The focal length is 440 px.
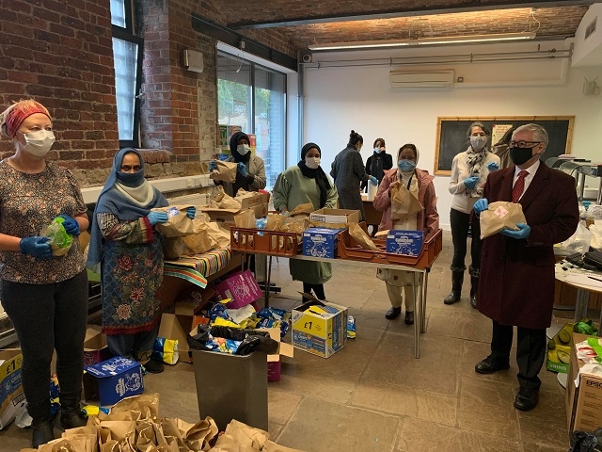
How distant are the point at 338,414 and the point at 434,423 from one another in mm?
503

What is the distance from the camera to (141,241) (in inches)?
102

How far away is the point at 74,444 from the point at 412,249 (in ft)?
6.55

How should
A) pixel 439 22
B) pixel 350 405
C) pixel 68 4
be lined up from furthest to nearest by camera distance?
pixel 439 22, pixel 68 4, pixel 350 405

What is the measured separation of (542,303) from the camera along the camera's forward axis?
7.68 feet

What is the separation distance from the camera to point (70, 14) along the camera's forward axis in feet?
10.3

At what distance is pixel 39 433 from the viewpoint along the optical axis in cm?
207

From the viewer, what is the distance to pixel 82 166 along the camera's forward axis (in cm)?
334

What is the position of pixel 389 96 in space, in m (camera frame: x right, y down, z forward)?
(1.50, -2.18, 7.45)

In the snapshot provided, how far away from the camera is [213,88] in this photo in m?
5.02

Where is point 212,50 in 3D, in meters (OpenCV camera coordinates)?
(-0.99, -1.96, 4.94)

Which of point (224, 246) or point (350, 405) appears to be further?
point (224, 246)

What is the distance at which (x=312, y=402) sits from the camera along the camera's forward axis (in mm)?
2504

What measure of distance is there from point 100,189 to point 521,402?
10.2ft

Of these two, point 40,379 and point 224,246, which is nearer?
point 40,379

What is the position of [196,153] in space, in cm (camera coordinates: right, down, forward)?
(-113, -78, 477)

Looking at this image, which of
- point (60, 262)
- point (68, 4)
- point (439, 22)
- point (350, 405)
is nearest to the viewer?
point (60, 262)

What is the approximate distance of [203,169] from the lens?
488cm

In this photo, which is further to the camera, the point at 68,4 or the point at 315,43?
the point at 315,43

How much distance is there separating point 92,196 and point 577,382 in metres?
3.18

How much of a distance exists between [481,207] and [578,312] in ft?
4.02

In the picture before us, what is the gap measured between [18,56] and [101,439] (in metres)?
2.43

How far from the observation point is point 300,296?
4.23 meters
